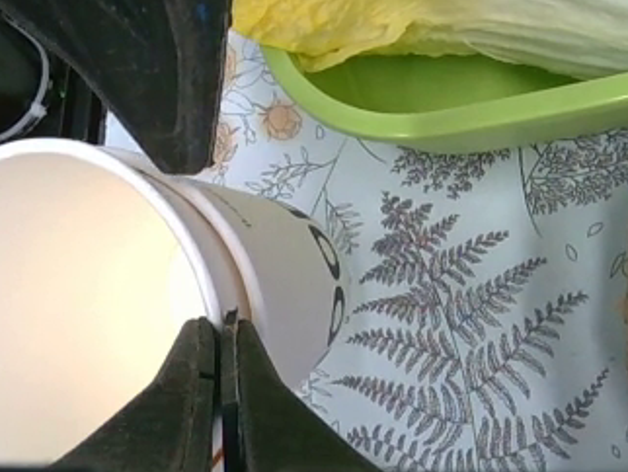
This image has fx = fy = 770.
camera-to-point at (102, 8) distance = 12 centimetres
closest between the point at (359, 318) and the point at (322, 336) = The point at (322, 336)
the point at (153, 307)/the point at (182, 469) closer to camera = The point at (182, 469)
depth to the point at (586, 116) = 26 centimetres
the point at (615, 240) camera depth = 30 centimetres
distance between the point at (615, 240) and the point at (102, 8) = 23 centimetres
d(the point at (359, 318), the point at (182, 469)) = 25 centimetres
